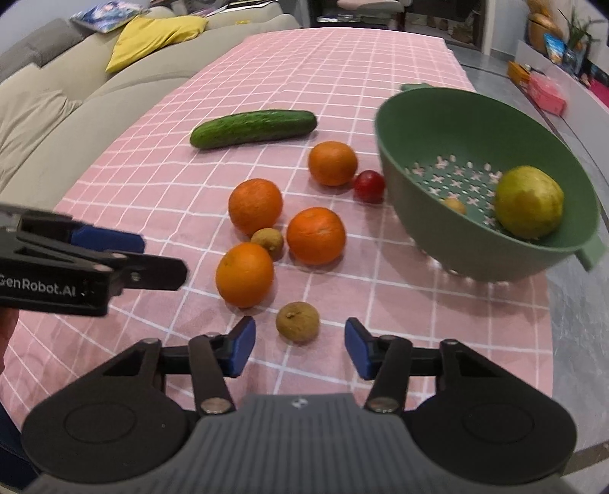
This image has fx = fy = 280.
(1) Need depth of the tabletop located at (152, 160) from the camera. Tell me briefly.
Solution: 0.347 m, roughly.
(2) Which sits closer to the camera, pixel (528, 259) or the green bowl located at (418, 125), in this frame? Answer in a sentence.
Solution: I'd say pixel (528, 259).
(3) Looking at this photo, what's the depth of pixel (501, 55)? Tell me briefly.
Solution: 1.683 m, roughly.
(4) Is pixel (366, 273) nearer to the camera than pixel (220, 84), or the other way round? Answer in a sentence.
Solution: It's pixel (366, 273).
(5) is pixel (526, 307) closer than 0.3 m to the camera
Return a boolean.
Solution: True
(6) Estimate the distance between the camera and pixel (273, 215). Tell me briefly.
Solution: Maybe 0.222 m.
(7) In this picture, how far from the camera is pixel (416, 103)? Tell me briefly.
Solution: 0.220 m or so.
